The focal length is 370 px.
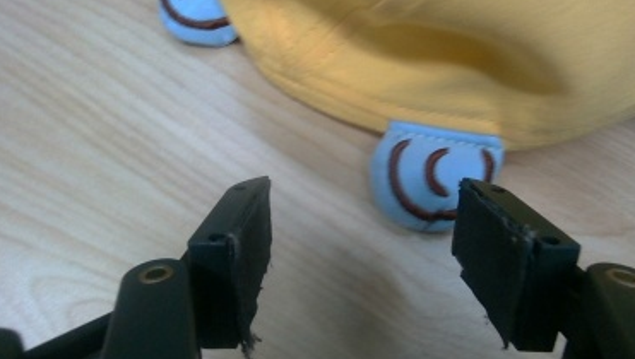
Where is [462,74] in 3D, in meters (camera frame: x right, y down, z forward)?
(0.048, -0.034, 0.121)

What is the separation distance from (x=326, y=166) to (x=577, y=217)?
101 mm

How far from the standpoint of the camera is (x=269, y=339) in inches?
4.61

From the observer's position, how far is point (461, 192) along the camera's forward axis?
0.095 meters

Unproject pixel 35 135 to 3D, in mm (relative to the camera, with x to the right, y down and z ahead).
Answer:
(-107, -16, 143)

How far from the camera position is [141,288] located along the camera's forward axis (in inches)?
2.42

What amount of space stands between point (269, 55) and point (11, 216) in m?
0.107

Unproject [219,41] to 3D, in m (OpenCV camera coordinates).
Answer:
(-0.042, -0.060, 0.163)

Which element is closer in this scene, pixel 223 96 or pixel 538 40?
pixel 538 40

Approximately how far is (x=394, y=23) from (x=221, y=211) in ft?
0.260

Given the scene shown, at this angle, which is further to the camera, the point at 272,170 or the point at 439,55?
the point at 272,170

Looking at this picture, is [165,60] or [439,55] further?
[165,60]

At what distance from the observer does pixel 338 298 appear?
0.124m

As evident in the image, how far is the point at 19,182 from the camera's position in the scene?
0.134 meters

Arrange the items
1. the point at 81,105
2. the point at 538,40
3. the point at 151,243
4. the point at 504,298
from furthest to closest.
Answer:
the point at 81,105 → the point at 151,243 → the point at 538,40 → the point at 504,298

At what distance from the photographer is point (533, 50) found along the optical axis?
0.104 metres

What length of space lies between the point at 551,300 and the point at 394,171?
67 millimetres

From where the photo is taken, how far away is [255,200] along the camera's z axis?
0.283ft

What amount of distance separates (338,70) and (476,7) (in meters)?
0.052

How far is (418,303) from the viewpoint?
0.125 metres

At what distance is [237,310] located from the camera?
7.0cm

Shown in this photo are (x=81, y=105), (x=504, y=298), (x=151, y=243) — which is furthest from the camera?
(x=81, y=105)

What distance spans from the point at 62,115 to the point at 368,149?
0.121 m
